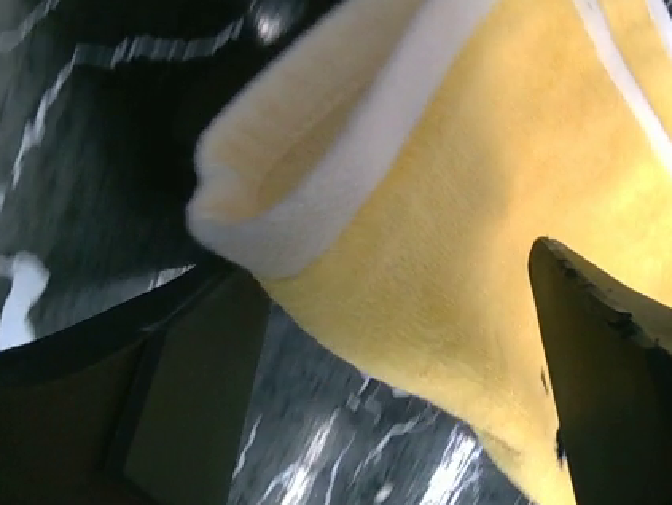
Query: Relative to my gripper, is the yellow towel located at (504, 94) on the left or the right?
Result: right
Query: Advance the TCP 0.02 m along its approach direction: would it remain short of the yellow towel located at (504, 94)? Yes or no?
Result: yes
